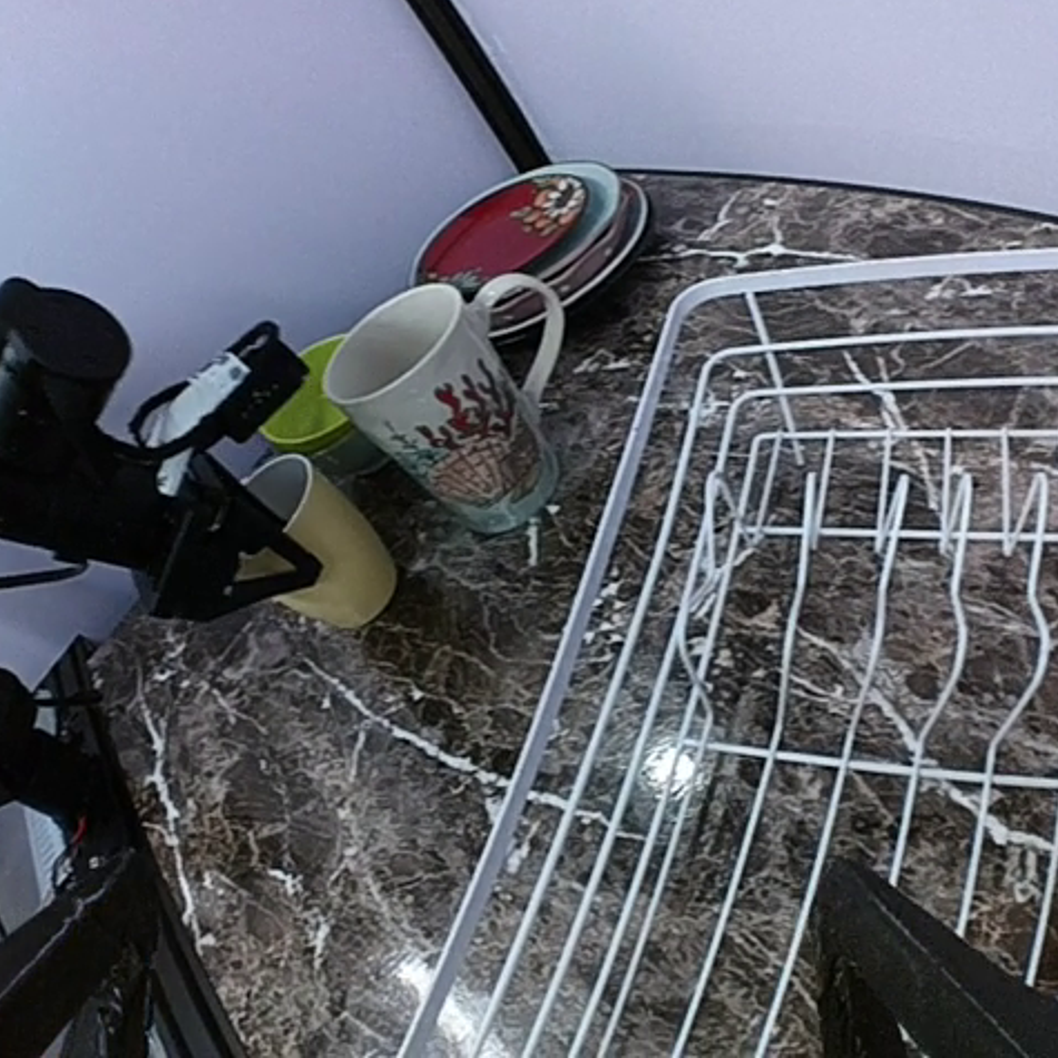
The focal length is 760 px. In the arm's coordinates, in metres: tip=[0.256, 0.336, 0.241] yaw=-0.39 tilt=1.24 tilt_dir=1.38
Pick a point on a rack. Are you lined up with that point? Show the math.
Rack: pixel (909, 644)
Spot straight below the gripper: (782, 1009)
Error right in the picture ≈ 0.087 m
Error up in the picture ≈ 0.142 m
Picture right, in the arm's axes = (cos(yaw), sin(yaw)) = (cos(-0.39), sin(-0.39)) = (0.925, -0.380)
Picture up, in the arm's axes = (-sin(yaw), cos(yaw)) = (0.380, 0.925)
Move = error right × picture right + error up × picture up = 0.087 × (0.925, -0.380) + 0.142 × (0.380, 0.925) = (0.134, 0.098) m
Goal = tip + move = (0.256, 0.336) + (0.134, 0.098) = (0.390, 0.434) m
Distance to move = √(0.134² + 0.098²) = 0.166 m
Lined up (within 0.02 m)? 0.166 ≥ 0.02, so no
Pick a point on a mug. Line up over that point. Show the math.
Mug: pixel (419, 377)
Spot straight below the gripper: (782, 1009)
Error right in the picture ≈ -0.091 m
Error up in the picture ≈ 0.287 m
Picture right, in the arm's axes = (cos(yaw), sin(yaw)) = (cos(-0.39), sin(-0.39)) = (0.925, -0.380)
Picture up, in the arm's axes = (-sin(yaw), cos(yaw)) = (0.380, 0.925)
Move = error right × picture right + error up × picture up = -0.091 × (0.925, -0.380) + 0.287 × (0.380, 0.925) = (0.025, 0.300) m
Goal = tip + move = (0.256, 0.336) + (0.025, 0.300) = (0.281, 0.636) m
Distance to move = √(0.025² + 0.300²) = 0.301 m
Lined up already (within 0.02 m)? 0.301 ≥ 0.02, so no
